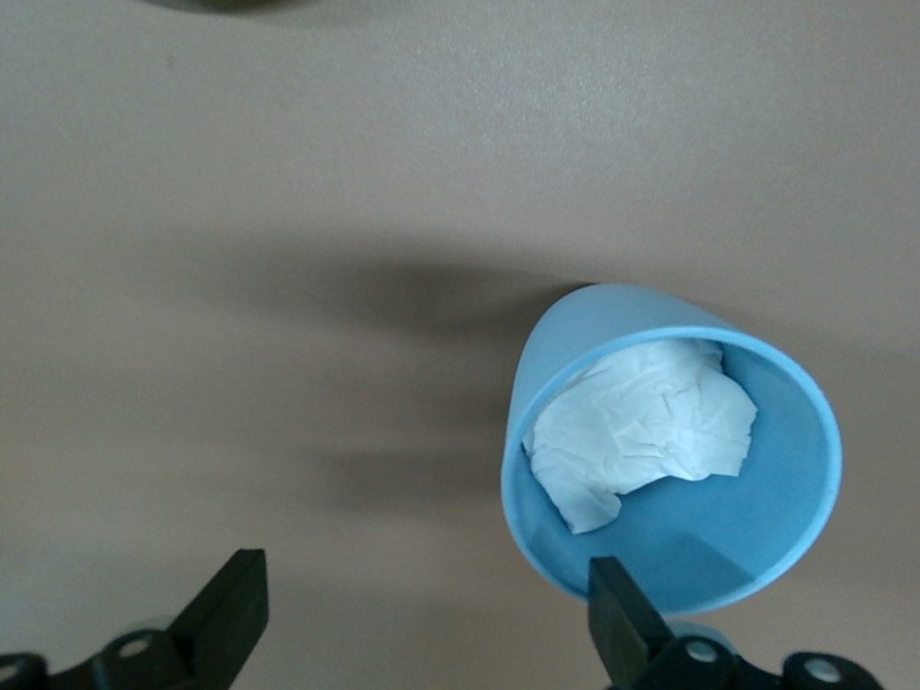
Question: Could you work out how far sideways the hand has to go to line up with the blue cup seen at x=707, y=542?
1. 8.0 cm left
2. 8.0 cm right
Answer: 2

